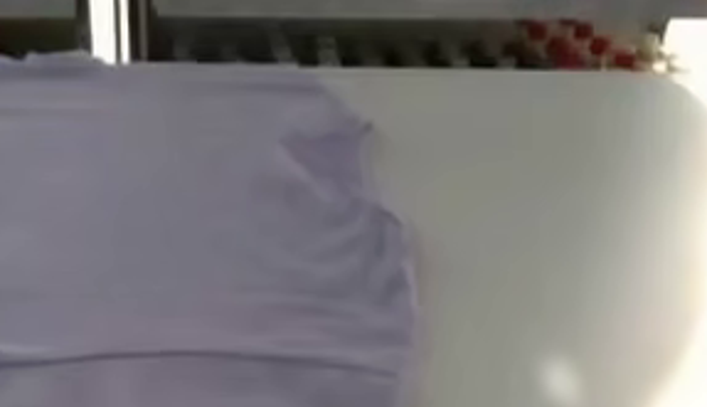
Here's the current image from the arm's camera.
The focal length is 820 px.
Distance from camera to the spot at (x=525, y=28): does it exceed 260 cm?
A) No
B) Yes
Answer:
A
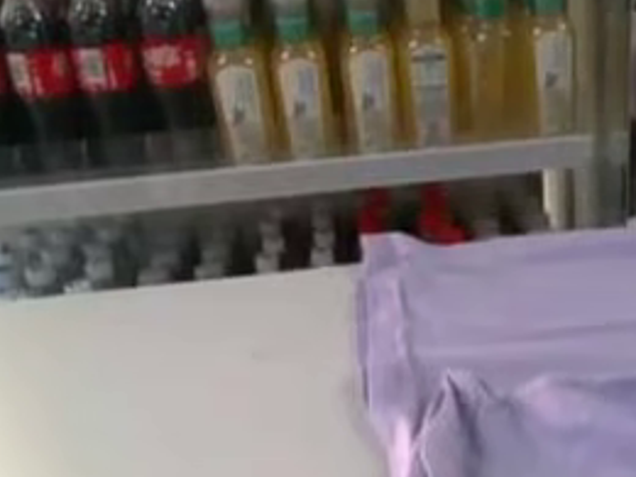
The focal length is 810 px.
Distance from camera to the spot at (x=556, y=280): does it exceed 100 cm?
A) Yes
B) No
Answer:
B
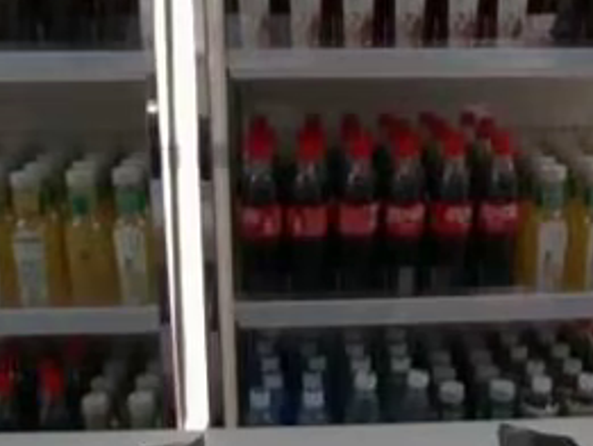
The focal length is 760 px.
Distance from camera to the spot at (x=316, y=351): does it exceed 100 cm?
A) No
B) Yes
Answer:
B
